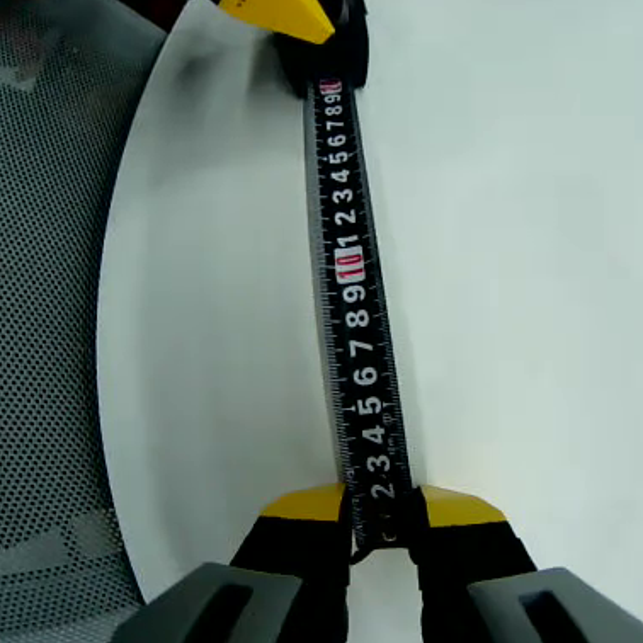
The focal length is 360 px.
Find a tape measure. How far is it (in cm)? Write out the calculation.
Pixel: (352, 313)
Edges: (319, 322), (386, 313)
Size in the image = sqrt((386 - 319)**2 + (322 - 313)**2) = 68 px
Real size ~ 2.4 cm
Depth = focal length * real size / size in the image = 360 * 2.4 / 68 = 12.7 cm
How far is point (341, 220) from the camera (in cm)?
13.4
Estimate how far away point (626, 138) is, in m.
0.152
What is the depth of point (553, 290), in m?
0.138
